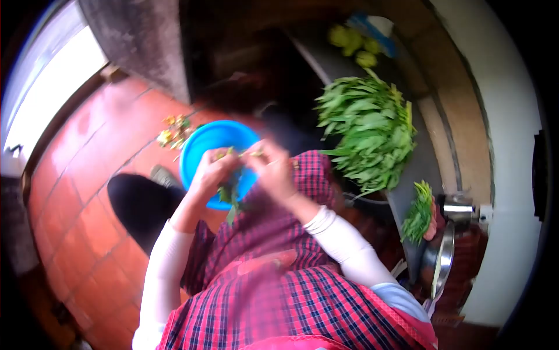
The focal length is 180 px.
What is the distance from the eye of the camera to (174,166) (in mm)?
704

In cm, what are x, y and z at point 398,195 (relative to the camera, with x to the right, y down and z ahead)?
(38.0, 6.1, 44.1)

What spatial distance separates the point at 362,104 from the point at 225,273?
0.461m

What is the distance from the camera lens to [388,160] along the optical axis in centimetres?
34.1

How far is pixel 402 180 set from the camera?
1.443ft

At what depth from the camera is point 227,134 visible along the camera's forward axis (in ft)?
1.872

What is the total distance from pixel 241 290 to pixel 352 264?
0.720 ft

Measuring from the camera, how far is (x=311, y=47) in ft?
1.467

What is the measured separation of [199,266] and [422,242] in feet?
2.606

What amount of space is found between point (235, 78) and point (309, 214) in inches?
30.01

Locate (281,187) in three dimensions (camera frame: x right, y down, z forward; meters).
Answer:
(0.015, 0.022, 0.311)

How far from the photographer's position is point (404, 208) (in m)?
0.451

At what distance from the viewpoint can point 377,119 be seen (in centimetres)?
32.3

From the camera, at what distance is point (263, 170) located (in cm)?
31.6

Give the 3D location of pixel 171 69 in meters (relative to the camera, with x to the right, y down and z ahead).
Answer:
(-0.315, -0.330, 0.424)

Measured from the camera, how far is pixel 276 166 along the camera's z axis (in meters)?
0.309

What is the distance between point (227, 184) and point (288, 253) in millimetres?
188
